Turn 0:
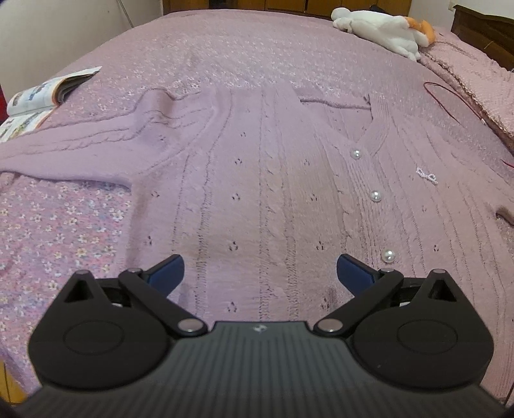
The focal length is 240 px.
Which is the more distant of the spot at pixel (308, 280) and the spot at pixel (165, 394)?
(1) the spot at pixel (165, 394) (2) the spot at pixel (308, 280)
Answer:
2
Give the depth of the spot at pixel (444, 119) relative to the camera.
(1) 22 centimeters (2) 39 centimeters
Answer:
2
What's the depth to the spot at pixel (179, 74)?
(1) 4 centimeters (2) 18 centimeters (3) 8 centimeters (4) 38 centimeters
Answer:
4
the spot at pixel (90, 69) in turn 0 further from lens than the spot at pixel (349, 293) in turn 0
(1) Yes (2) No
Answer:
1
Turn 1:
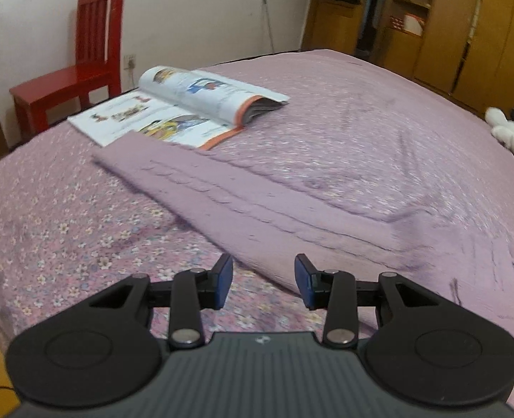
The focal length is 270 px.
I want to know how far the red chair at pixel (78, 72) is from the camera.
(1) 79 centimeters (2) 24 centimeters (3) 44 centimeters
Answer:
1
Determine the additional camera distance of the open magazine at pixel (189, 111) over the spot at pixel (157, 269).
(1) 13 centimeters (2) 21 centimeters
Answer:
2
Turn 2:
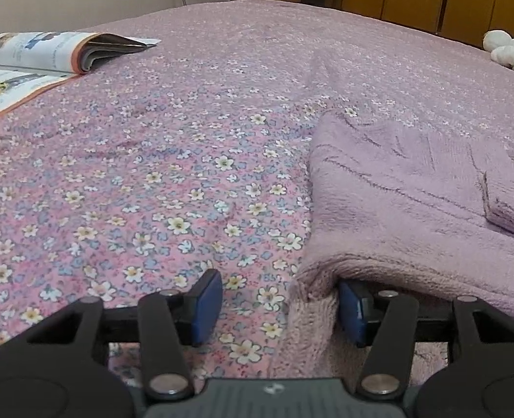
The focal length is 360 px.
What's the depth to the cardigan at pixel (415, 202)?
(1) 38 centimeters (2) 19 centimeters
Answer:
2
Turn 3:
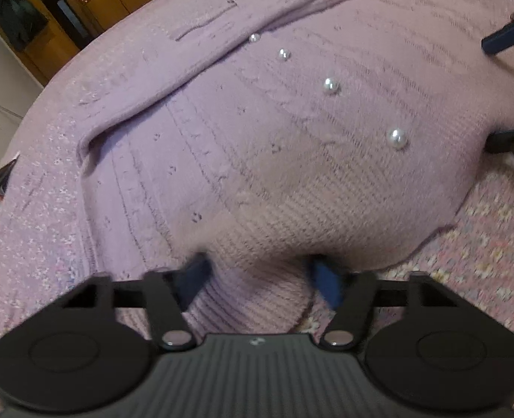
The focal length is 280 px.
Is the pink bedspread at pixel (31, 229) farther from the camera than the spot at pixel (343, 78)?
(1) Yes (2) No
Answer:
1
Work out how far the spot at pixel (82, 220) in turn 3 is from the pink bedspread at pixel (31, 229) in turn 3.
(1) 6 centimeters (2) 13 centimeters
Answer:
2
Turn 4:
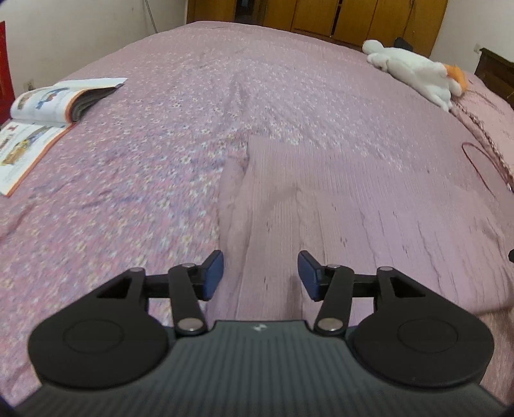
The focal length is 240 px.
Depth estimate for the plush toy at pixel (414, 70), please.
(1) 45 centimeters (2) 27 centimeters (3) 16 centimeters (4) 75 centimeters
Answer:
4
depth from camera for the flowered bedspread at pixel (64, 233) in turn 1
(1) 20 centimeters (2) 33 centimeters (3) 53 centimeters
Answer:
1
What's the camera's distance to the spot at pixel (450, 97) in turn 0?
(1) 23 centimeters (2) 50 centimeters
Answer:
2
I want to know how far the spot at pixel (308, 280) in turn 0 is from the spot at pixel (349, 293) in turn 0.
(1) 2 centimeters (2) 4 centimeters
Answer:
2
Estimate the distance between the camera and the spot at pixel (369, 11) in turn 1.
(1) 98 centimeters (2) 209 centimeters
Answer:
2
